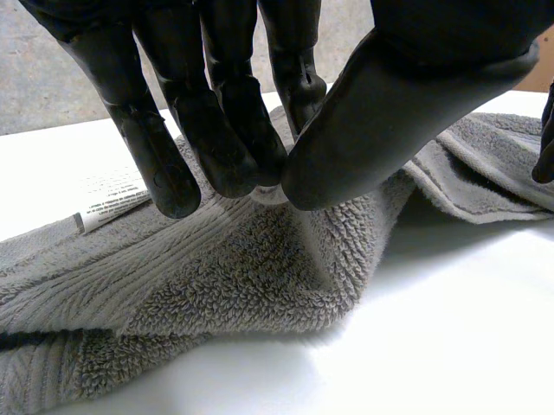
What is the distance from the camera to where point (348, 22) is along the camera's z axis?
2.968 feet

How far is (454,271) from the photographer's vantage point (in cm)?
19.3

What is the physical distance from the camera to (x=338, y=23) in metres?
0.89

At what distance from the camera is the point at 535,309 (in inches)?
6.65

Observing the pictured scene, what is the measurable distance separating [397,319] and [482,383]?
0.04 m

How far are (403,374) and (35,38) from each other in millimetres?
699

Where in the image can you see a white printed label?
(108, 203)

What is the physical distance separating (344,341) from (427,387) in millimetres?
38

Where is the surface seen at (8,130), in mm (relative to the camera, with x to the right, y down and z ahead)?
(-454, -136, 567)

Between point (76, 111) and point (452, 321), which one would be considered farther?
point (76, 111)

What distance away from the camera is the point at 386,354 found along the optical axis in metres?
0.15

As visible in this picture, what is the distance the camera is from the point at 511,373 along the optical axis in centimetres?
14.3

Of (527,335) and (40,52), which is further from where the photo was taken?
(40,52)

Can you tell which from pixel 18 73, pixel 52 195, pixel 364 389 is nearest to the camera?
pixel 364 389

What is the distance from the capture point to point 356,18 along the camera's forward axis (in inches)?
36.01

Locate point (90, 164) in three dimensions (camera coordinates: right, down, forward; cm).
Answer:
(-22.8, -5.6, 41.0)

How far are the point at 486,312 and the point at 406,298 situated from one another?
0.04m

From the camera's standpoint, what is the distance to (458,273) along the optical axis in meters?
0.19
